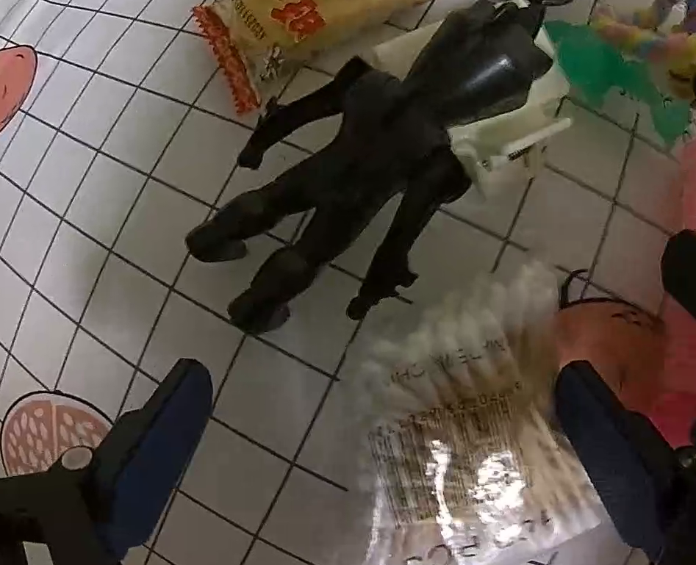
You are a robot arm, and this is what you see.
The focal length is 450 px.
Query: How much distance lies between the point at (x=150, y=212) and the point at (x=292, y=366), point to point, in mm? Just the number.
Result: 70
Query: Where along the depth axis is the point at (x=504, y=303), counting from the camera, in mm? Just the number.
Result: 93
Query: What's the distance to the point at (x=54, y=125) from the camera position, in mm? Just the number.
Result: 153
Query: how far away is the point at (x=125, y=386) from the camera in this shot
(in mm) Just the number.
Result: 134
